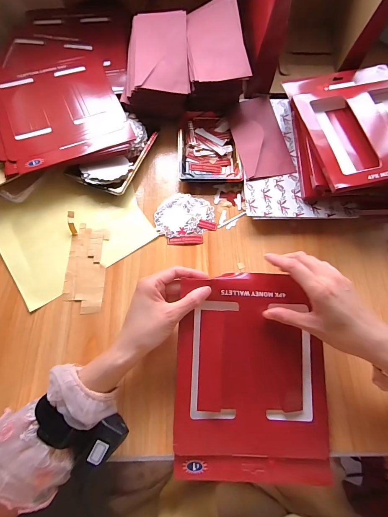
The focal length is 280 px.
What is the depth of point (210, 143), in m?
0.509
